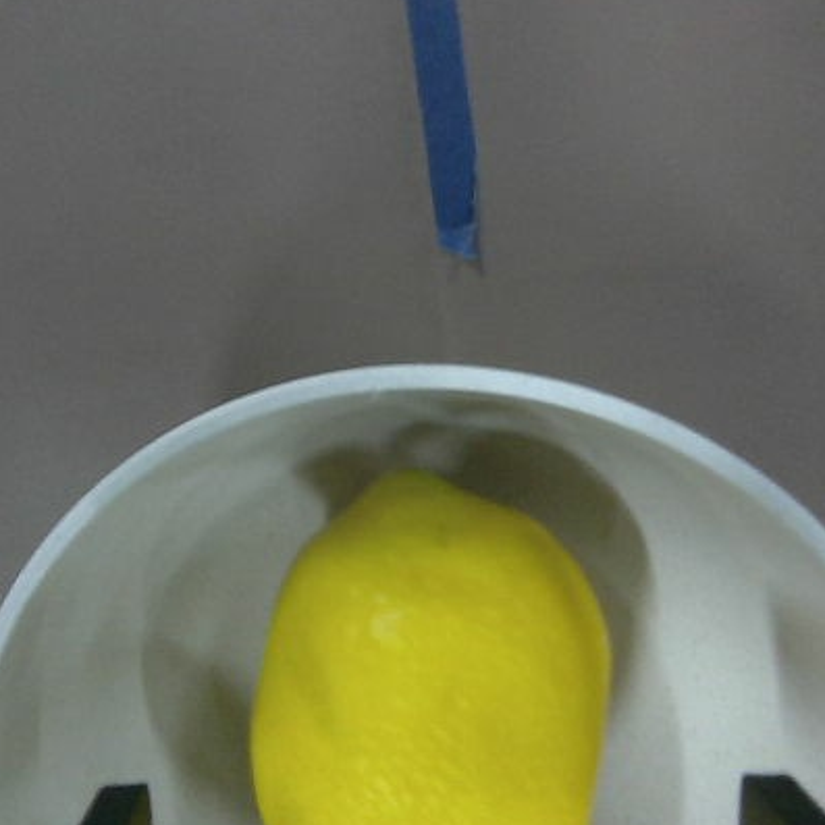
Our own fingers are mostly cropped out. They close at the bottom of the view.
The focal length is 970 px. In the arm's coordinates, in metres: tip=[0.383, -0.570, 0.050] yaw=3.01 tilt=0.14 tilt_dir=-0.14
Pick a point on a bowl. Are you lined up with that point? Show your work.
Bowl: pixel (117, 560)
Going straight down, the gripper lands at: (439, 800)
Offset right in the picture ~ -0.054 m
Offset up in the picture ~ 0.040 m
Picture right, in the arm's axes = (cos(yaw), sin(yaw)) = (cos(3.01), sin(3.01)) = (-0.991, 0.131)
Picture up, in the arm's axes = (-sin(yaw), cos(yaw)) = (-0.131, -0.991)
Move = offset right * picture right + offset up * picture up = -0.054 * (-0.991, 0.131) + 0.040 * (-0.131, -0.991) = (0.048, -0.047) m
New position = tip + move = (0.383, -0.570) + (0.048, -0.047) = (0.431, -0.617) m
Length of the move = sqrt(0.048**2 + (-0.047)**2) = 0.067 m
Lined up (within 0.02 m)? 0.067 >= 0.02, so no
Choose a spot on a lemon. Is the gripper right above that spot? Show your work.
Lemon: pixel (429, 715)
Going straight down, the gripper lands at: (439, 800)
Offset right in the picture ~ -0.001 m
Offset up in the picture ~ 0.017 m
Picture right, in the arm's axes = (cos(yaw), sin(yaw)) = (cos(3.01), sin(3.01)) = (-0.991, 0.131)
Picture up, in the arm's axes = (-sin(yaw), cos(yaw)) = (-0.131, -0.991)
Move = offset right * picture right + offset up * picture up = -0.001 * (-0.991, 0.131) + 0.017 * (-0.131, -0.991) = (-0.001, -0.017) m
New position = tip + move = (0.383, -0.570) + (-0.001, -0.017) = (0.382, -0.587) m
Length of the move = sqrt((-0.001)**2 + (-0.017)**2) = 0.017 m
Lined up (within 0.02 m)? 0.017 < 0.02, so yes
